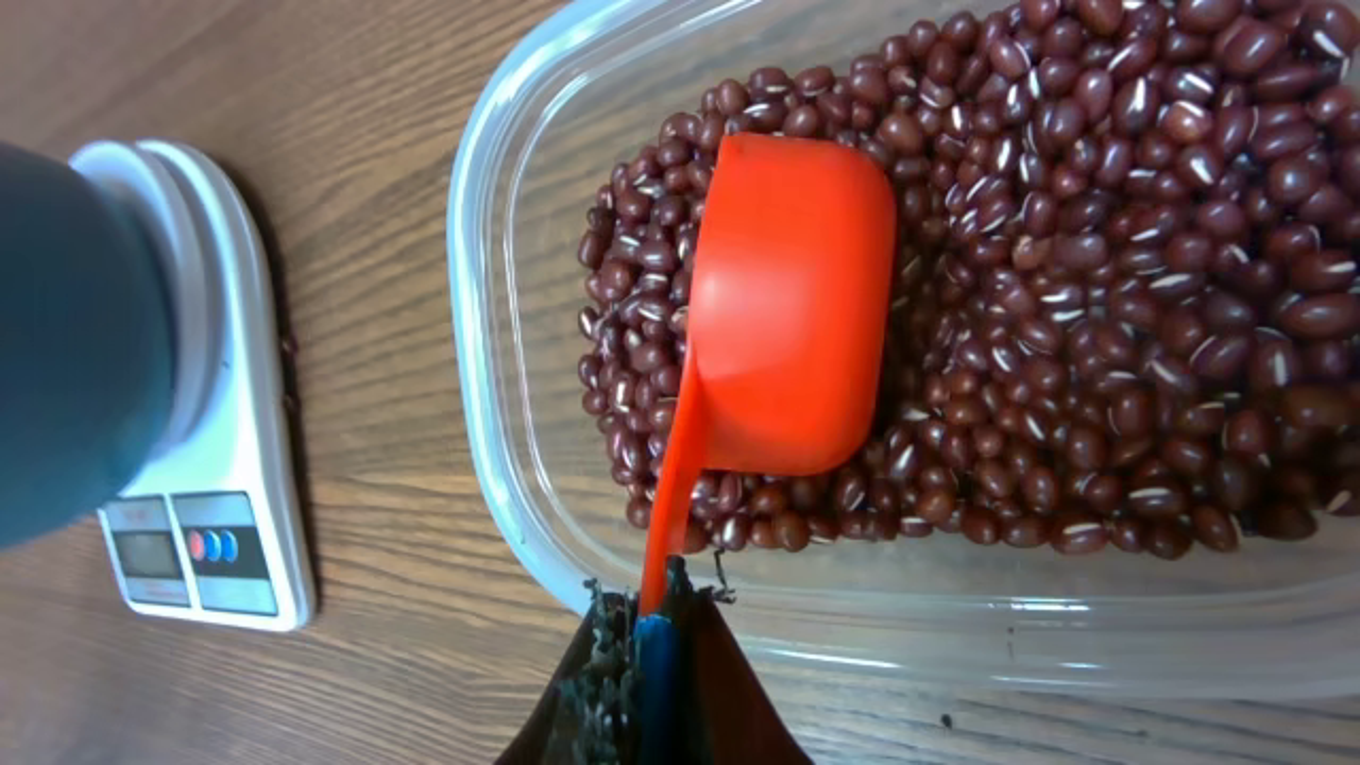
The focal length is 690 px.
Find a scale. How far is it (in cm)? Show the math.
Pixel: (200, 521)
Opposite edges: (147, 141), (217, 623)
Apparent size = √((217 - 147)² + (623 - 141)²) = 487 px
Physical size ≈ 21.4 cm
Distance = focal length · physical size / apparent size = 690 · 21.4 / 487 = 30.3 cm
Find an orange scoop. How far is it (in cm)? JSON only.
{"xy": [791, 285], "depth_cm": 10.6}
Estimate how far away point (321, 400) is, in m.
0.29
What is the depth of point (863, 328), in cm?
10.8
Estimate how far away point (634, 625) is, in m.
0.08
